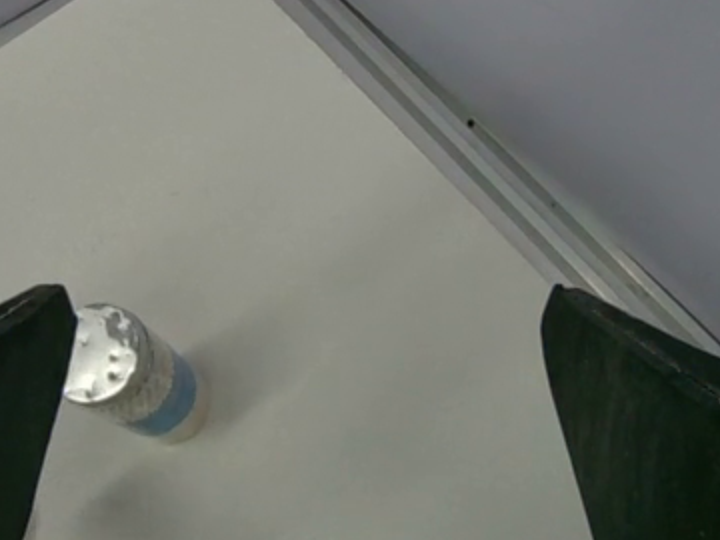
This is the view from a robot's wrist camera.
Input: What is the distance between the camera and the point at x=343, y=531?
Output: 53.3 centimetres
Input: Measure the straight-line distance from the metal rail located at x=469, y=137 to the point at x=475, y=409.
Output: 23.6 centimetres
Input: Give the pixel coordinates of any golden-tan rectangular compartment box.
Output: no golden-tan rectangular compartment box in this image
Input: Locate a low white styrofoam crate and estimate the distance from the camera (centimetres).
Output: not visible
